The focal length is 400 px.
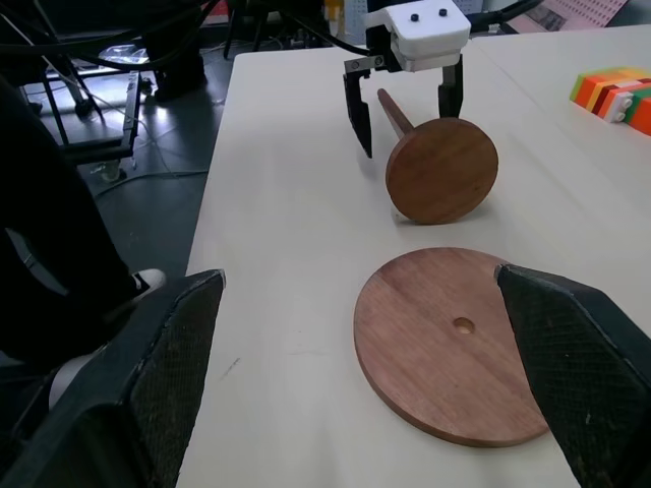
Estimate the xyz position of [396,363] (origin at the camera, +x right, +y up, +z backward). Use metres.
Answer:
(0.045, -0.071, -0.238)

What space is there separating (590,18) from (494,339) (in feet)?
4.066

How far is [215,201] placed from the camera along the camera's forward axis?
37.3cm

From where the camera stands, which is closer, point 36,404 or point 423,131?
point 423,131

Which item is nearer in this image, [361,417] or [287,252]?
[361,417]

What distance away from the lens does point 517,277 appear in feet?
0.303

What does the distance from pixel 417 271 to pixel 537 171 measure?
20.2cm

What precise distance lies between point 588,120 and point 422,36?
1.010 ft

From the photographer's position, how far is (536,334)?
0.084m

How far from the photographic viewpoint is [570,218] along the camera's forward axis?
34.3 cm

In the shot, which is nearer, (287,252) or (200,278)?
(200,278)

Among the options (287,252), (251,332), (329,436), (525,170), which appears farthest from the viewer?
(525,170)

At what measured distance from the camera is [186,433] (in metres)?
0.076

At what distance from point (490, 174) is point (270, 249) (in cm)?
18.5

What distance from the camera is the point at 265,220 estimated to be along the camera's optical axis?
13.79 inches

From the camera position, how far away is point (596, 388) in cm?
6.7

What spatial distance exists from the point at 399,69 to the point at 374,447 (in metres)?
0.283

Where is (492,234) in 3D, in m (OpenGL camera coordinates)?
(0.142, 0.008, -0.331)

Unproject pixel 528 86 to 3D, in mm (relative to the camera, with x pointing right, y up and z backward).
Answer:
(277, 209, -531)

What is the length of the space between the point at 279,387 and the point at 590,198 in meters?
0.322

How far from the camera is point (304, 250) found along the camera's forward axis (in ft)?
1.057

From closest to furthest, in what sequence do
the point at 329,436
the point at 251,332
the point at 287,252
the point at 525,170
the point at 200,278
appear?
the point at 200,278, the point at 329,436, the point at 251,332, the point at 287,252, the point at 525,170

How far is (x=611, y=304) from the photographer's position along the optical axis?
0.236 ft
